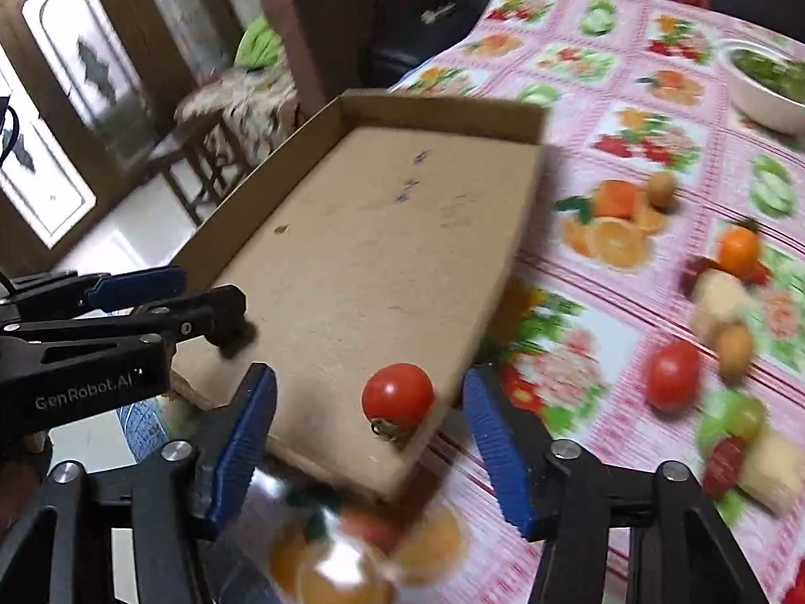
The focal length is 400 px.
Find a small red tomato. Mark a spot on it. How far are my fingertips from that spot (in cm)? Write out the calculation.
Where the fingertips would meet: pixel (371, 378), depth ≈ 12.9 cm
Small red tomato: pixel (398, 394), depth ≈ 16.3 cm
Ahead = object depth − fingertip depth = 16.3 − 12.9 = 3.4 cm
Right of the fingertips ≈ 1.2 cm
Down from the fingertips ≈ 1.7 cm
Straight-line distance = √(ahead² + right² + down²) = √(3.4² + 1.2² + 1.7²) = 4.0 cm
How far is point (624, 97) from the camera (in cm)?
32.0
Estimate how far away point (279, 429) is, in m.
0.20
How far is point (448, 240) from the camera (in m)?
0.26
